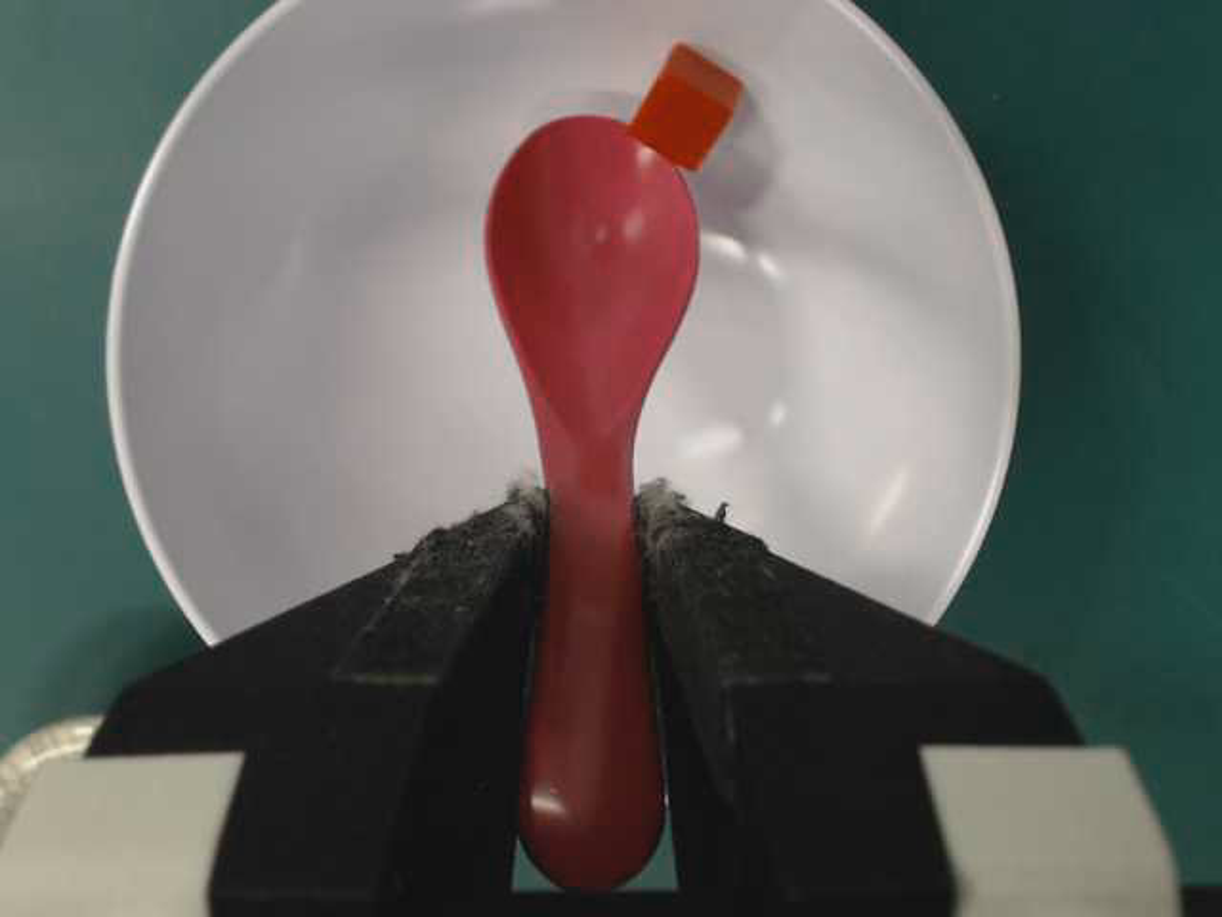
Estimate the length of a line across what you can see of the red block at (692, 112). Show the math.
Actual size ≈ 1.5 cm
Edges: (652, 85), (723, 133)
Apparent size = √((723 − 652)² + (133 − 85)²) = 86 px
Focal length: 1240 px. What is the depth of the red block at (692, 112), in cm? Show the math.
Depth = focal length × actual size / apparent size = 1240 × 1.5 / 86 = 21.6 cm
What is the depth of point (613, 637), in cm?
13.3
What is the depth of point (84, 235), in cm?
28.1
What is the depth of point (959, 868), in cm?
6.8
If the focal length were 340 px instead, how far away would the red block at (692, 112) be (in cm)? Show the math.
Depth = focal length × actual size / apparent size = 340 × 1.5 / 86 = 5.9 cm
